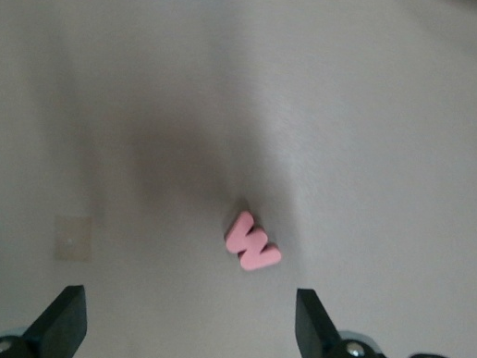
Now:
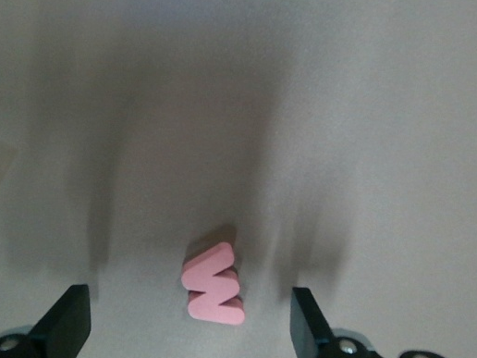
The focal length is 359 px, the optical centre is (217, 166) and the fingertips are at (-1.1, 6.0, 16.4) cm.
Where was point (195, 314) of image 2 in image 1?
[247, 266]
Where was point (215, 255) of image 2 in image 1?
[241, 222]
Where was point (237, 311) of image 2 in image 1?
[274, 252]
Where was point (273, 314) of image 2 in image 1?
[300, 243]
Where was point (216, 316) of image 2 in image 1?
[262, 261]
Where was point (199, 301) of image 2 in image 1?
[245, 256]
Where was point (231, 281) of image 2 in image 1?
[260, 234]
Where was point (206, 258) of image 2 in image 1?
[236, 226]
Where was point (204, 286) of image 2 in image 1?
[243, 244]
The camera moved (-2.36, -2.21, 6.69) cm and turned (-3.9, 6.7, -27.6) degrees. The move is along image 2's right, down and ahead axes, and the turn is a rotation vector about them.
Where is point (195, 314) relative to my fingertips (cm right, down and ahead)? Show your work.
In image 1: (247, 266)
Lens distortion: small
With the camera's turn undone = (247, 266) rotated by (3.9, -6.7, 27.6) degrees = (163, 234)
Disparity in y = 234 - 314 = -80 px
Pixels from centre = 234 - 166 = 68 px
Depth = (focal length * move down - pixels from centre * move ahead) / disparity = (359 * (-2.21) - 68 * 6.69) / (-80) = (-793.39 - 454.92) / (-80) = -1248.31 / (-80) = 15.6 cm
Right of the camera = (x - centre x) * depth / focal length = (195 - 217) * 15.6 / 359 = -1.0 cm
Down from the camera = (y - centre y) * depth / focal length = (314 - 166) * 15.6 / 359 = 6.4 cm
From the fingertips = (right, down, depth) - fingertips = (-1.0, 6.4, 15.6) - (-1.1, 6.0, 16.4) = (0.1, 0.4, -0.8) cm
Between the fingers? yes
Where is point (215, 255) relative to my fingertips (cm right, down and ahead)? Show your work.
In image 1: (241, 222)
Lens distortion: small
With the camera's turn undone = (241, 222) rotated by (3.9, -6.7, 27.6) degrees = (178, 193)
Disparity in y = 193 - 255 = -62 px
Pixels from centre = 193 - 166 = 27 px
Depth = (focal length * move down - pixels from centre * move ahead) / disparity = (359 * (-2.21) - 27 * 6.69) / (-62) = (-793.39 - 180.63) / (-62) = -974.02 / (-62) = 15.7 cm
Right of the camera = (x - centre x) * depth / focal length = (215 - 217) * 15.7 / 359 = -0.1 cm
Down from the camera = (y - centre y) * depth / focal length = (255 - 166) * 15.7 / 359 = 3.9 cm
From the fingertips = (right, down, depth) - fingertips = (-0.1, 3.9, 15.7) - (-1.1, 6.0, 16.4) = (1.0, -2.1, -0.7) cm
Between the fingers? no
